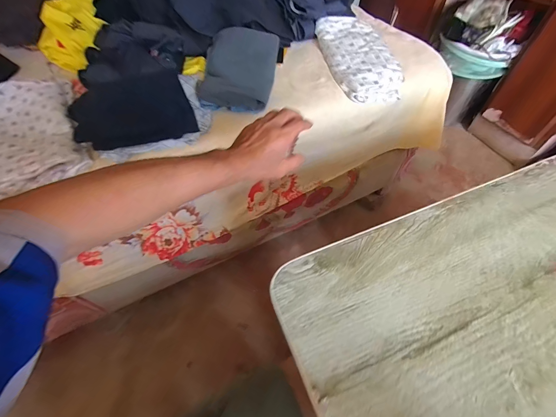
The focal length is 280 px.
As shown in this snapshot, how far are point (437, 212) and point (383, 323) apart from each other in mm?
176

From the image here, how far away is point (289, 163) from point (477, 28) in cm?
121.4

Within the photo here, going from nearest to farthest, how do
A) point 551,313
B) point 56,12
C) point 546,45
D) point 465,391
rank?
point 465,391
point 551,313
point 56,12
point 546,45

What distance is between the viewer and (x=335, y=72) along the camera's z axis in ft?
2.186

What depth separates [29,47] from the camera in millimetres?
720

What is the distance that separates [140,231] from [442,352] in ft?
1.927

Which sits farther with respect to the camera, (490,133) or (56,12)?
(490,133)

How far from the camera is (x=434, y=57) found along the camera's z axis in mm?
722

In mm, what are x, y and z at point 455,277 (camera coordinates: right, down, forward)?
(208, 81, 326)

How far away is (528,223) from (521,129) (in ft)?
3.895

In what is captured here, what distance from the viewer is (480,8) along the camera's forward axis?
1107 millimetres

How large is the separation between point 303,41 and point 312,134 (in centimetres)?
29.9

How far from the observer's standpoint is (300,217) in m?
0.857

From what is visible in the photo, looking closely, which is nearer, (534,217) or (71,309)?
(534,217)

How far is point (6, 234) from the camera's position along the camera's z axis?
0.216 metres

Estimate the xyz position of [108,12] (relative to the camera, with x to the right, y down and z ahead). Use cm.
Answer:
(-44.4, -51.4, 72.8)

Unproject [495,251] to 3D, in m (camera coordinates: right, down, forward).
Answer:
(0.271, 0.053, 0.347)

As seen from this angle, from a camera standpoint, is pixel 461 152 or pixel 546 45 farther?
pixel 461 152

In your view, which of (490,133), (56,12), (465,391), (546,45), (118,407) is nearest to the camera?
(465,391)

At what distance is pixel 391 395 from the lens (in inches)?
10.25

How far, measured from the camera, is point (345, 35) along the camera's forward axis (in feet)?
2.344

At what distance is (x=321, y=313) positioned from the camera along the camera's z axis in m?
0.303

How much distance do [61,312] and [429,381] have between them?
770 mm
